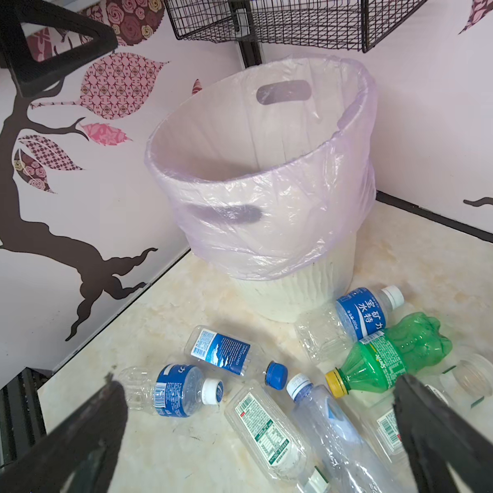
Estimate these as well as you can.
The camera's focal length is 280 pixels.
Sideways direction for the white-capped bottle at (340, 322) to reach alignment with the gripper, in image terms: left.
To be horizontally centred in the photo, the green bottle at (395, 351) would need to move left.
